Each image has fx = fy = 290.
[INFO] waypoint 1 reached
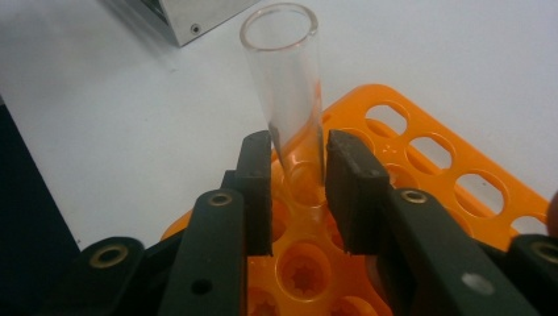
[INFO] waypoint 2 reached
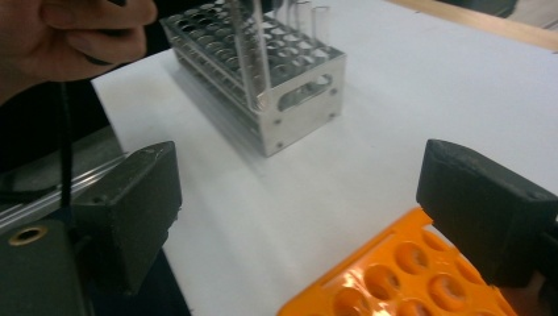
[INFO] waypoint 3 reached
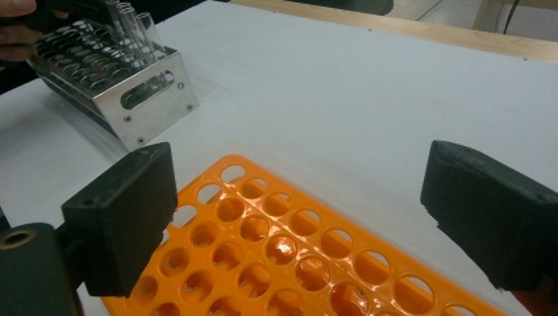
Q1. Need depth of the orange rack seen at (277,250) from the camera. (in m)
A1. ~0.167 m

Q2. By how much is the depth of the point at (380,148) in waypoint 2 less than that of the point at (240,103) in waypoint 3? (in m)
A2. 0.072 m

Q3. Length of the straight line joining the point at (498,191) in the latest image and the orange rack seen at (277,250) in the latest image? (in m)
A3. ~0.123 m

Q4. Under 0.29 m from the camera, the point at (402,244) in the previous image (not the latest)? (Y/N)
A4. Y

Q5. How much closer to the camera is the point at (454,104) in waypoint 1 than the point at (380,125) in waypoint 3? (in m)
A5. 0.109 m

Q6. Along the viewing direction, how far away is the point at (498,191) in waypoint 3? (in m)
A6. ~0.064 m

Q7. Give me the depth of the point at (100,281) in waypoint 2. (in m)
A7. ~0.068 m

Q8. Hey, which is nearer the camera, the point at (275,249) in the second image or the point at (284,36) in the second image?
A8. The point at (275,249) in the second image

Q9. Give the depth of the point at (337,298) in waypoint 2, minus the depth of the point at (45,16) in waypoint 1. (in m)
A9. -0.088 m

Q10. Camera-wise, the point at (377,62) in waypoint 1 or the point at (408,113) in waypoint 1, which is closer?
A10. The point at (408,113) in waypoint 1

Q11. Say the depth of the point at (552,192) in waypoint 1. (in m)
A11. ~0.154 m

